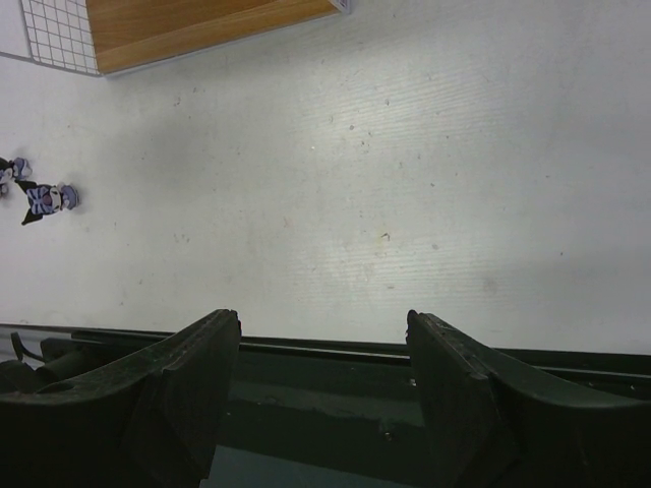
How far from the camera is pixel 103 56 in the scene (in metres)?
0.432

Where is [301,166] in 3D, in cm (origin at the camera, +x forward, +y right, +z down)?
(38.4, -2.1, -7.3)

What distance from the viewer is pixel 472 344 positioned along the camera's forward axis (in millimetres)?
100

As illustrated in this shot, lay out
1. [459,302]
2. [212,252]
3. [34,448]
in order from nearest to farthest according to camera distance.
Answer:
[34,448] < [459,302] < [212,252]

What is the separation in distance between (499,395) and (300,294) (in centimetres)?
34.9

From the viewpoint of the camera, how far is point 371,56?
33.8 centimetres

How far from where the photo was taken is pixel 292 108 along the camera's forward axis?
1.232 feet

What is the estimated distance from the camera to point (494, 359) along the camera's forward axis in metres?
0.090

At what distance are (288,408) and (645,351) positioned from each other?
1.107 ft

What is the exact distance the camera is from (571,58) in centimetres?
28.5

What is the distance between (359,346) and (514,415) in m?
0.345

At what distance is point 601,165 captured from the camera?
29.1 centimetres

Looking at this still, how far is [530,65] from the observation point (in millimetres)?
295

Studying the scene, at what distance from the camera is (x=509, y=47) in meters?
0.299

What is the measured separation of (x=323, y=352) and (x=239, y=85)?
282 millimetres

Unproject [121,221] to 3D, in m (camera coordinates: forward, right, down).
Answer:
(0.491, -0.249, -0.027)

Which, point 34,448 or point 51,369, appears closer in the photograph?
point 34,448

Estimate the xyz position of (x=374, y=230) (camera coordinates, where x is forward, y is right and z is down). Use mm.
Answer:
(368, 47, -12)

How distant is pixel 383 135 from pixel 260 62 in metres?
0.140

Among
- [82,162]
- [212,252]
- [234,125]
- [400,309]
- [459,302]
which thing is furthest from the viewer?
[82,162]

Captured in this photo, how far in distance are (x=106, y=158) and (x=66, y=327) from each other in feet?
0.887

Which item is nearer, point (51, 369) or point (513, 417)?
point (513, 417)

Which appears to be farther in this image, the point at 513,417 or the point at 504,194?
the point at 504,194
